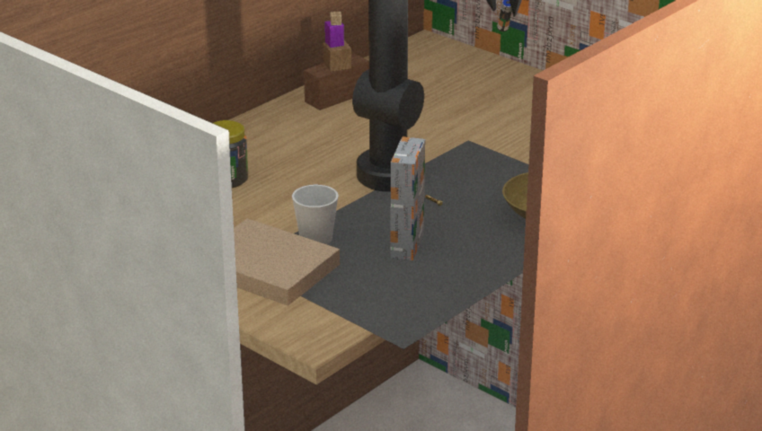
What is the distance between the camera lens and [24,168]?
2237 mm

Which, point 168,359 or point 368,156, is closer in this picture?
point 168,359

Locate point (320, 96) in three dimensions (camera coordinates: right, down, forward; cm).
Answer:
(-11.2, -22.1, 294.7)

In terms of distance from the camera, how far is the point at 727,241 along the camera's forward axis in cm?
224.6

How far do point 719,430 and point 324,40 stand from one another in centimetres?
110.0

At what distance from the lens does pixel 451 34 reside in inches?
127.68

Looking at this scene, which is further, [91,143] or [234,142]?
[234,142]

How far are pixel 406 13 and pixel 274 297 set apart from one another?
20.58 inches

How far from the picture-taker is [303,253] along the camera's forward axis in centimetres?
245.9

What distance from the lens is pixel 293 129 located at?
2.892m

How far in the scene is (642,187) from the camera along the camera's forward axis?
78.44 inches

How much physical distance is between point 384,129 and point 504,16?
420mm

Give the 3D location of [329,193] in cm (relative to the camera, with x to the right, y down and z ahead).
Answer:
(-8.3, -3.5, 254.1)

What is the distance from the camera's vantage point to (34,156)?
2.207 metres

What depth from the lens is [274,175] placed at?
2.741m

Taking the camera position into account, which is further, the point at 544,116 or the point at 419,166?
the point at 419,166

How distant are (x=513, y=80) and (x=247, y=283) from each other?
2.905 ft
